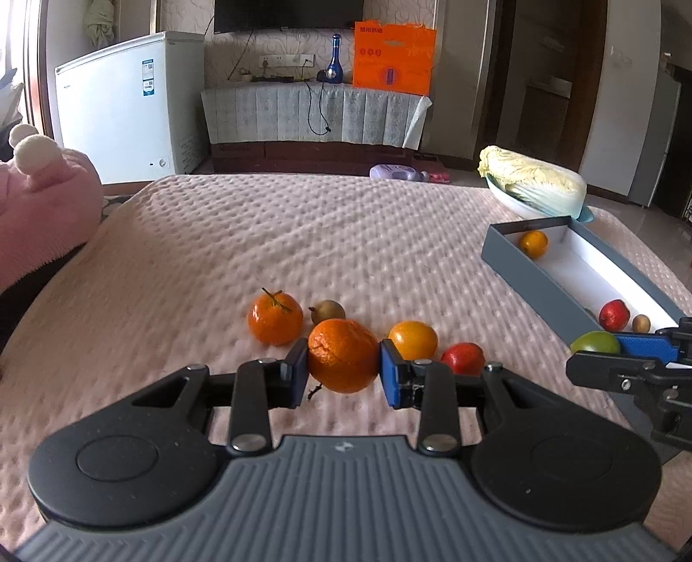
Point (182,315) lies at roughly 0.24 m from the camera.
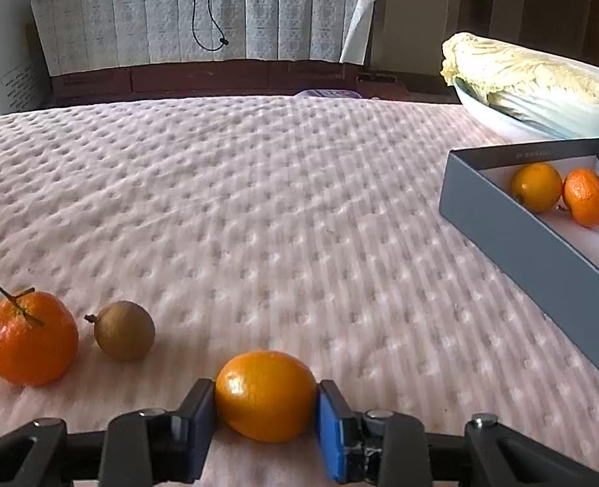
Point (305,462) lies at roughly 0.15 m from the camera.
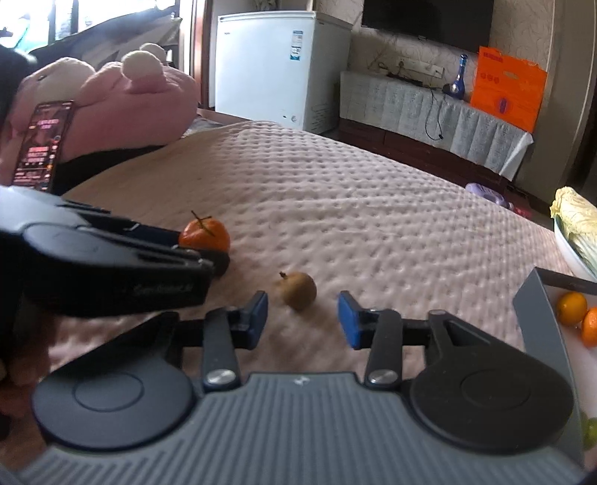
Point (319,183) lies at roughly 0.33 m from the camera.
